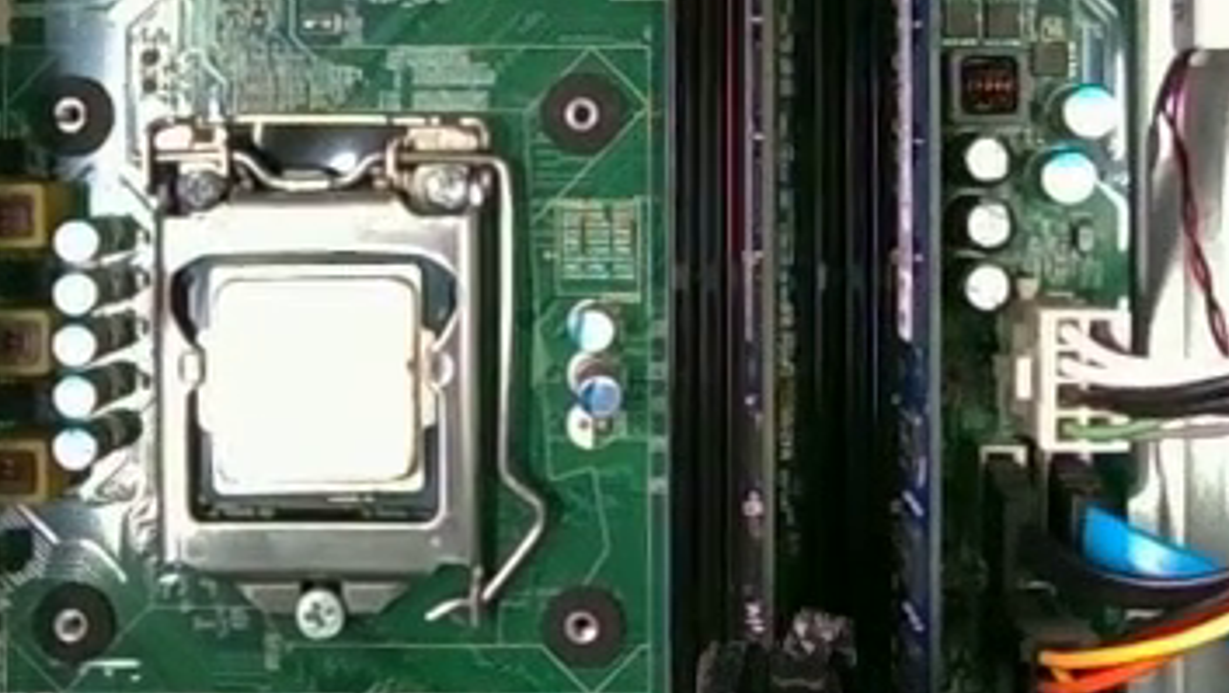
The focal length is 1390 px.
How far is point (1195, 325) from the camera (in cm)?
21.4
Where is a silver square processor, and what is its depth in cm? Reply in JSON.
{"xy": [315, 349], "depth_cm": 19.7}
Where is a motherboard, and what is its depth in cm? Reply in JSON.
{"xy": [259, 287], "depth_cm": 19.7}
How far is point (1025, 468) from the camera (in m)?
0.194
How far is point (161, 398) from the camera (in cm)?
19.7
